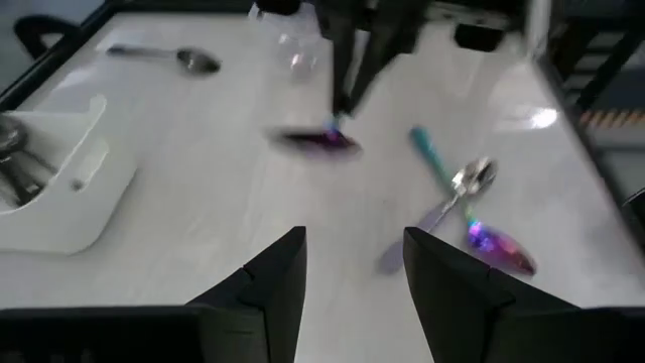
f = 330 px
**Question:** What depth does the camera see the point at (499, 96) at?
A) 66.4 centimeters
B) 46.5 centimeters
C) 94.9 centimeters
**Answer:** B

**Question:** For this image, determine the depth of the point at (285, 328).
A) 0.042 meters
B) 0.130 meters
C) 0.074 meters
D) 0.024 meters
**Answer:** C

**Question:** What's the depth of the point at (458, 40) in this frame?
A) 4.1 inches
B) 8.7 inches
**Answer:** B

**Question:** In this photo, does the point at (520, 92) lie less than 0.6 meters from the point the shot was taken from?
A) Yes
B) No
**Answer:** A

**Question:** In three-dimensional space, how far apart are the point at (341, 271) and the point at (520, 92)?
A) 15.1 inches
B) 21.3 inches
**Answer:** A

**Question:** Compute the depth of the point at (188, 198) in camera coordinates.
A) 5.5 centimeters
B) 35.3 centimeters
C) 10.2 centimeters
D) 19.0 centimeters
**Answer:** B

